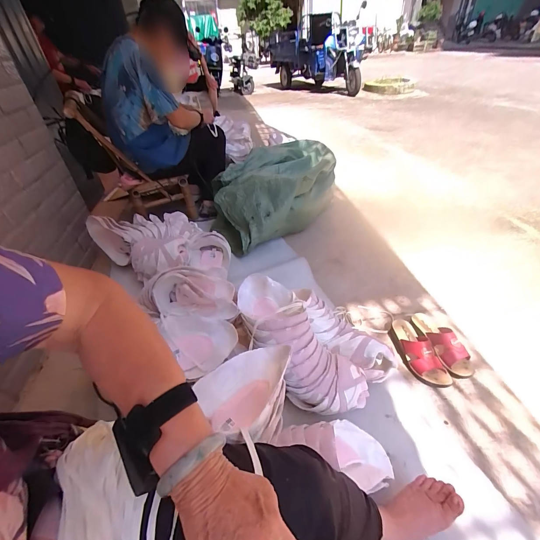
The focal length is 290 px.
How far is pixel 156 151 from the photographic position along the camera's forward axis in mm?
1281

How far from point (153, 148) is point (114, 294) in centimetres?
118.9

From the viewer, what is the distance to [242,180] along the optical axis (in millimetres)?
1321

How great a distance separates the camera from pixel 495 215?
151.4cm

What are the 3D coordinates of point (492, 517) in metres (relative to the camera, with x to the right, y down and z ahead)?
(0.445, 0.496, 0.580)

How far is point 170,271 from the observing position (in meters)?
0.784

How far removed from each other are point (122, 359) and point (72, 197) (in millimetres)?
1119

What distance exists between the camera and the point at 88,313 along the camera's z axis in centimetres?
26.5

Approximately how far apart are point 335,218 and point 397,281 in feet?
1.423

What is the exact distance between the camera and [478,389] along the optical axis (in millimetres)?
791

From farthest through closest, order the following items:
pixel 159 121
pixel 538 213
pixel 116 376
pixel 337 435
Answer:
pixel 538 213 → pixel 159 121 → pixel 337 435 → pixel 116 376

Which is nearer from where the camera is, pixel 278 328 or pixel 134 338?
pixel 134 338

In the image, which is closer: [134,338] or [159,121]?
[134,338]

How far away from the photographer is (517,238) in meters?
1.373

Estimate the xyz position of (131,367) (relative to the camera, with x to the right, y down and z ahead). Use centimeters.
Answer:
(-12.4, 8.7, 26.0)

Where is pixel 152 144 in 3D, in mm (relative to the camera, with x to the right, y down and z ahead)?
(-504, -541, 1246)

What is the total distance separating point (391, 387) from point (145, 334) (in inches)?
29.29

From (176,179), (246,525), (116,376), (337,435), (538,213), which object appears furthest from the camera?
(538,213)

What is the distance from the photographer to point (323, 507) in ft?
0.993

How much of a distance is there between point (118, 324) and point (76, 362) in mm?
841

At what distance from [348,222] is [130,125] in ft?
3.306

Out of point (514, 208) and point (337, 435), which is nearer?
point (337, 435)

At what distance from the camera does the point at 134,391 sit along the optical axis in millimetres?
258
